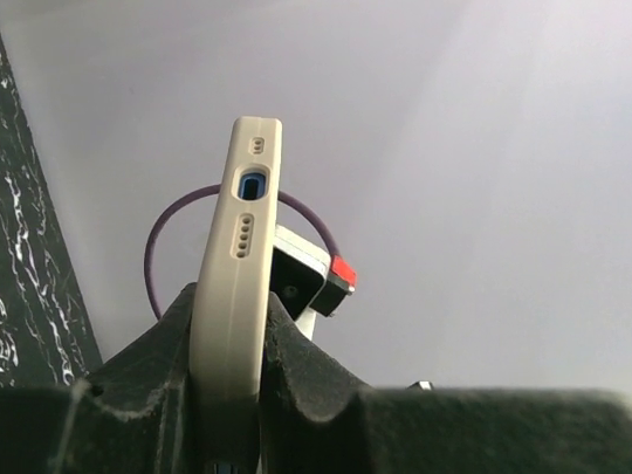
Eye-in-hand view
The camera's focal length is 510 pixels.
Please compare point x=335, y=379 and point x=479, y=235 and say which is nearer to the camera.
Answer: Point x=335, y=379.
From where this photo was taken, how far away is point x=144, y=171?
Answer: Roughly 29.1 inches.
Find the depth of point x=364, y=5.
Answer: Roughly 29.1 inches.
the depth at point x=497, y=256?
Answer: Roughly 31.4 inches.
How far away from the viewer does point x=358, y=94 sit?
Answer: Roughly 29.7 inches.
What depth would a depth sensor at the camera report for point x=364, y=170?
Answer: Roughly 30.2 inches.
